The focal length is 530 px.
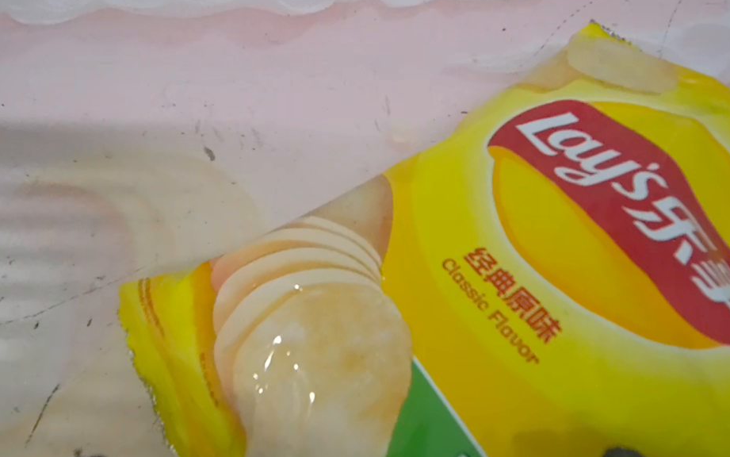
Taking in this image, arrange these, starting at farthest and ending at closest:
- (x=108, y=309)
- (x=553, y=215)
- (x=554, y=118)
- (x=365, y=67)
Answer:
(x=365, y=67), (x=108, y=309), (x=554, y=118), (x=553, y=215)

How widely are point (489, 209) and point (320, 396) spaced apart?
0.202 feet

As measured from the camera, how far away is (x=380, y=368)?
0.393 ft

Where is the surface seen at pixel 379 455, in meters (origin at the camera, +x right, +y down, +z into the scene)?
(0.003, 0.042, 0.112)

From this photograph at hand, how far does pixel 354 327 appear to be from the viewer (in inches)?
4.93

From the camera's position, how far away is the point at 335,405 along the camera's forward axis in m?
0.118

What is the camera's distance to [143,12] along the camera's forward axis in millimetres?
315

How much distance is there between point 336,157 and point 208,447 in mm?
139

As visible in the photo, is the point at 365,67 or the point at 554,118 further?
the point at 365,67

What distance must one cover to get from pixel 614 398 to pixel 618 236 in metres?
0.038

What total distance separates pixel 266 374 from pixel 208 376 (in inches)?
0.76

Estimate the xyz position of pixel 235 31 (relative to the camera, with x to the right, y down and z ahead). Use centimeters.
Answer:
(-7.7, -10.9, 30.3)

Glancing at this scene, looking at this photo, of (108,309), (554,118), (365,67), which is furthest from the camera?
(365,67)

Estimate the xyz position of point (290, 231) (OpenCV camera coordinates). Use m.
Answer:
(-0.021, 0.000, 0.145)

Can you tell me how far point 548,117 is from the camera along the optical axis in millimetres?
162

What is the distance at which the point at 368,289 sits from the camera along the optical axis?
0.426 ft

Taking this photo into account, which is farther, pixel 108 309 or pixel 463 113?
pixel 463 113

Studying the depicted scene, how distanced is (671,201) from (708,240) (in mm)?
12

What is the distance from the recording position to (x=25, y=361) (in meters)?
0.187

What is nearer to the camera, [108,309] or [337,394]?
[337,394]

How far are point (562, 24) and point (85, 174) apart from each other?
261 millimetres

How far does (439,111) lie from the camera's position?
0.260m

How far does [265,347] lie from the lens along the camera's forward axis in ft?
0.421
